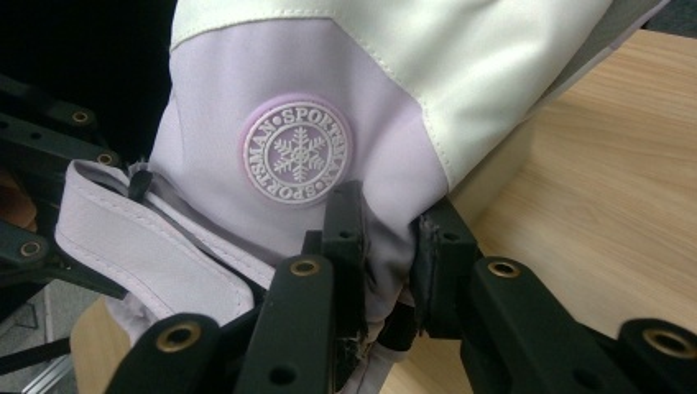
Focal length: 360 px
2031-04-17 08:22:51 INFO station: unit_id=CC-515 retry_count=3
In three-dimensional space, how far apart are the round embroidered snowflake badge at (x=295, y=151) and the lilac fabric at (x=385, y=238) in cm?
3.0

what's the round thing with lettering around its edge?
a logo badge

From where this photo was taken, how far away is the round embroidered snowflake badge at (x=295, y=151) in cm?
8.3

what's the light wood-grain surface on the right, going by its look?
probably a tabletop

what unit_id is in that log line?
The unit_id is CC-515.

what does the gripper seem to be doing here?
gripping a piece of fabric gear

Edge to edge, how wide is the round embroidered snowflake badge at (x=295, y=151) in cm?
2.6

